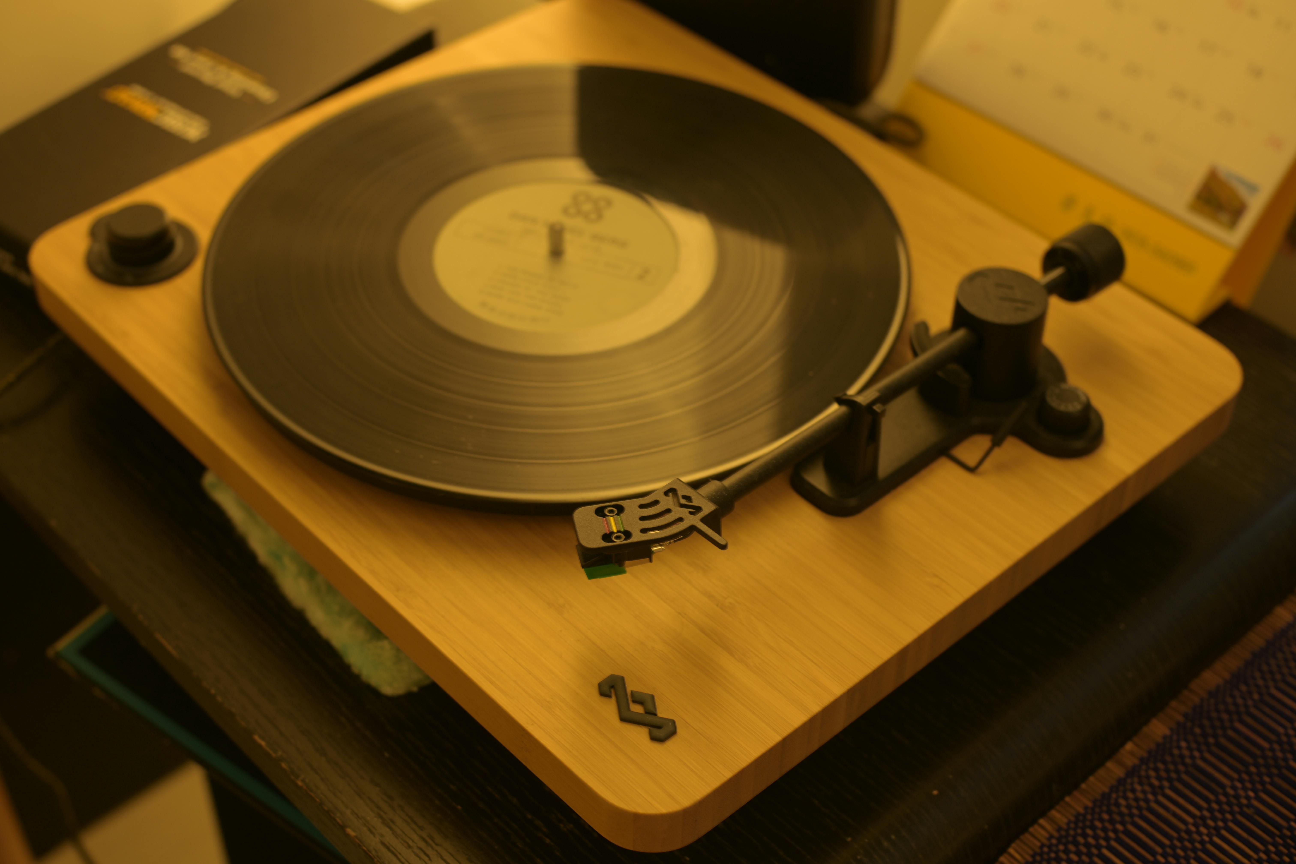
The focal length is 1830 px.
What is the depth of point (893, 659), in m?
0.666
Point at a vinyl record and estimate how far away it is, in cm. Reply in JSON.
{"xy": [551, 284], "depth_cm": 79.7}
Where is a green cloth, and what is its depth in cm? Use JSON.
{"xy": [321, 601], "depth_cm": 76.7}
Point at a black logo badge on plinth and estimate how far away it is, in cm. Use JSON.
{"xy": [633, 715], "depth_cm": 64.1}
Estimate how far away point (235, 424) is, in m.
0.744
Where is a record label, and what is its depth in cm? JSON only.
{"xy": [547, 273], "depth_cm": 80.3}
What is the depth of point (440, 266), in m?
0.799
